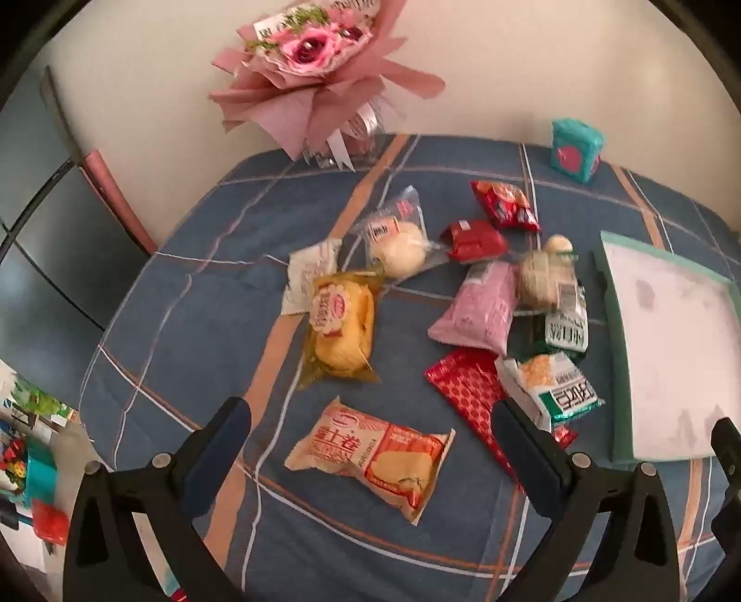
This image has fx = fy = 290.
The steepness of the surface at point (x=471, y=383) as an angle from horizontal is 6 degrees.
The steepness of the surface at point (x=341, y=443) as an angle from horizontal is 12 degrees.
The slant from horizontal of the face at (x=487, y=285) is 11 degrees.
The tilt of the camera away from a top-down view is 38 degrees.
